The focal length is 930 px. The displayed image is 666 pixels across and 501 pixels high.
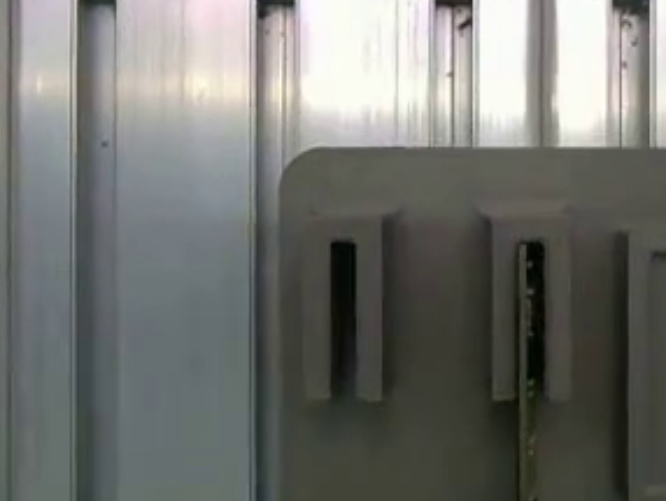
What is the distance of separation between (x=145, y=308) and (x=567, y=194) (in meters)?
0.10

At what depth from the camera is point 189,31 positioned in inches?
8.30

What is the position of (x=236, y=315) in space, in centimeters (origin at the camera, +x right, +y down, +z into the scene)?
(-2.1, 1.4, 21.2)

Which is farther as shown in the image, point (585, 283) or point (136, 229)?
point (136, 229)

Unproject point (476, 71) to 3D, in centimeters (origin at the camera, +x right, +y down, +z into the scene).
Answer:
(3.2, -4.0, 20.4)

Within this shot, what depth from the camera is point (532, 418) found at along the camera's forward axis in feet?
0.61

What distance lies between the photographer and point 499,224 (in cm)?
17.7

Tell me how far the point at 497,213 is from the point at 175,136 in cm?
7.5

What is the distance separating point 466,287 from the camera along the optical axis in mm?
198

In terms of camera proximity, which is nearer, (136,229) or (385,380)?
(385,380)

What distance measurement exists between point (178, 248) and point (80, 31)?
5.4cm

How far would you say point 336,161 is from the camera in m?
0.20

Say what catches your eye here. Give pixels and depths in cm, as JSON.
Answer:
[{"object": "grey slotted block", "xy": [527, 301], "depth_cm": 17.5}]

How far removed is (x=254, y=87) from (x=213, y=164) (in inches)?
0.77

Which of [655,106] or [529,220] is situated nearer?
[529,220]

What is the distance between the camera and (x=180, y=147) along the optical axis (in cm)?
21.2

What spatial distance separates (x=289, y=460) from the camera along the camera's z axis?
0.21 m

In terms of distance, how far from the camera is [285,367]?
0.20 metres
